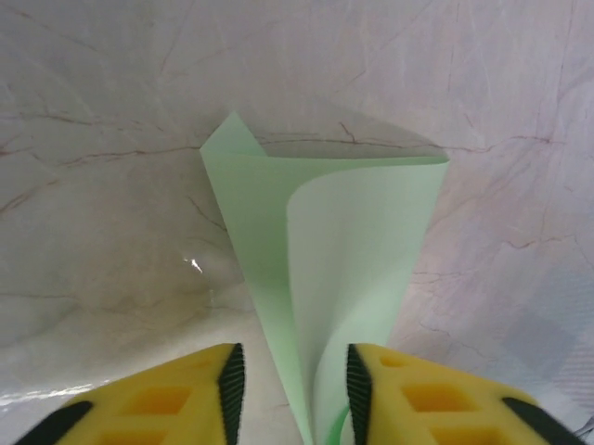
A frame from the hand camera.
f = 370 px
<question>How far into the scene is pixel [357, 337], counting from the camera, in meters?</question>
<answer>I'd say 0.133 meters.</answer>
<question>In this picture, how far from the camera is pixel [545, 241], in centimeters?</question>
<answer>It's 18.1 centimeters away.</answer>
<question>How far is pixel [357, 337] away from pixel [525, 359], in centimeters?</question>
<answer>Roughly 18.7 centimeters in a straight line.</answer>
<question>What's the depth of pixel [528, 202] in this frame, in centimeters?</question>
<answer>Estimated at 15.7 centimeters.</answer>
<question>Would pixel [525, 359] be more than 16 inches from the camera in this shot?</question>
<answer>no</answer>
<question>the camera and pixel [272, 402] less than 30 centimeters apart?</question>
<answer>yes</answer>
